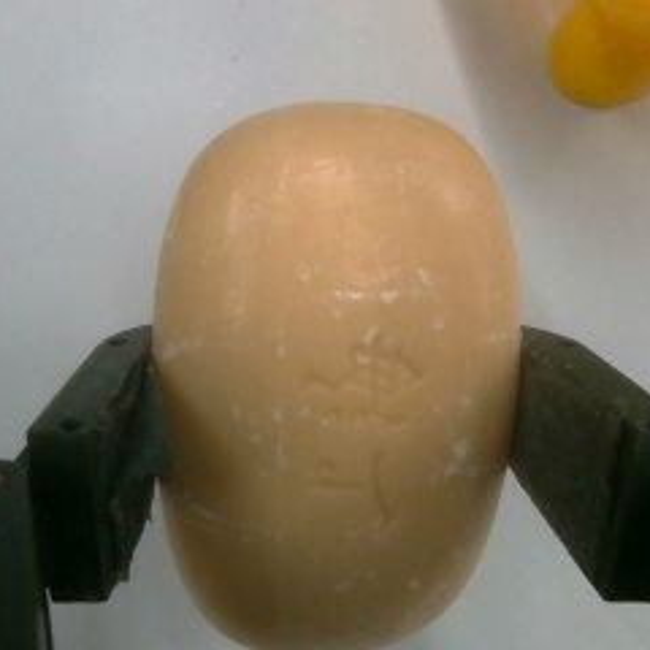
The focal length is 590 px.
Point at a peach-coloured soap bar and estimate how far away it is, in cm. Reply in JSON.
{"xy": [339, 304], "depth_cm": 7.7}
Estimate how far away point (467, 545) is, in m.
0.088
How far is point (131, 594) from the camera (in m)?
0.149
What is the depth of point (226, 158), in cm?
8.4
